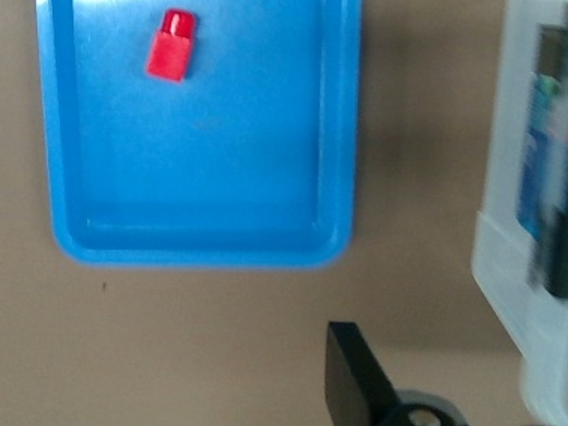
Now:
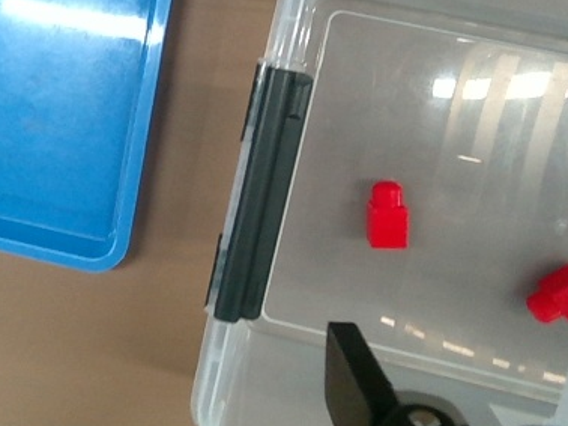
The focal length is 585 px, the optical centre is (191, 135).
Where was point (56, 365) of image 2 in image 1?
[275, 369]
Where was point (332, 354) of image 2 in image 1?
on the gripper
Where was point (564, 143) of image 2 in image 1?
out of view
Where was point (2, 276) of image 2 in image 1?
[199, 291]
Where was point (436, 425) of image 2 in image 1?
on the gripper
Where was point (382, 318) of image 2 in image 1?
out of view
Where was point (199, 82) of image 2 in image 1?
[393, 34]
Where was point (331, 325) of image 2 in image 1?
on the gripper
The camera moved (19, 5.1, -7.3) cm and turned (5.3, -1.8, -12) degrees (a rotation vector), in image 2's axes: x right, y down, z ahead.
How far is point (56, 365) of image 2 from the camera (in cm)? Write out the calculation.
Match in image 1: (275, 369)
Lens distortion: small
With the camera's turn undone = (275, 369) rotated by (-5.3, 1.8, 12) degrees = (239, 450)
Disparity in x = 239 − 56 = 183 px
Pixels from centre = 239 − 191 = 48 px
Depth = (focal length × move right − pixels from centre × move ahead) / disparity = (585 × 19 − 48 × (-7.3)) / 183 = (11115 − (-350.4)) / 183 = 11465.4 / 183 = 62.7 cm
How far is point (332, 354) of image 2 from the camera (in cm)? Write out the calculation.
Match in image 1: it moves with the camera, so can't triangulate
Estimated depth ≈ 14.1 cm
